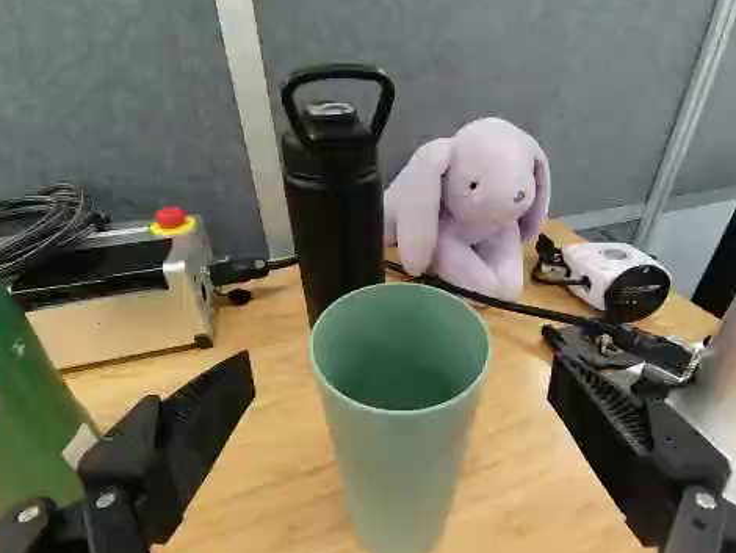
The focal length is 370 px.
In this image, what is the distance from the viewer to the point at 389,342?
0.232 metres

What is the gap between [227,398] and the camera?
16.1cm

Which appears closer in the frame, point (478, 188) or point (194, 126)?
point (478, 188)

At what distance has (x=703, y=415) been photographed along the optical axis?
27.0 centimetres

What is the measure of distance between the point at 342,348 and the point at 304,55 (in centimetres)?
43.4

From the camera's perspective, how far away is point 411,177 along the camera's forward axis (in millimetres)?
423

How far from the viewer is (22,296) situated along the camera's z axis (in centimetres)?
35.9

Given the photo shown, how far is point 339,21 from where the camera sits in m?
0.483

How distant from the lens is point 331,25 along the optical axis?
484mm

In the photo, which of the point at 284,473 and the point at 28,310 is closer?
the point at 284,473

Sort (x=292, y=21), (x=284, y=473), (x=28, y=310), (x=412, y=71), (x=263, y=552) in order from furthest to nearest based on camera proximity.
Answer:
(x=412, y=71) > (x=292, y=21) > (x=28, y=310) > (x=284, y=473) > (x=263, y=552)

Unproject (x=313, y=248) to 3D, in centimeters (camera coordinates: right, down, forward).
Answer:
(-3.8, -2.0, 27.3)

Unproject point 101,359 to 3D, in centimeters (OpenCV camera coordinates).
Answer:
(-26.8, 8.4, 40.2)

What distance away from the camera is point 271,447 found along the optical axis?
1.038ft

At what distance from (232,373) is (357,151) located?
0.149m

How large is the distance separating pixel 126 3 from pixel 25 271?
30.2cm

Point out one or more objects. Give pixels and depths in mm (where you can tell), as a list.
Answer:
- plush rabbit [481, 206]: 399 mm
- pale green cup [403, 419]
- wooden table [279, 527]: 264 mm
- black flask [335, 212]: 255 mm

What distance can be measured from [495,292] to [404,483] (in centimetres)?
32.5
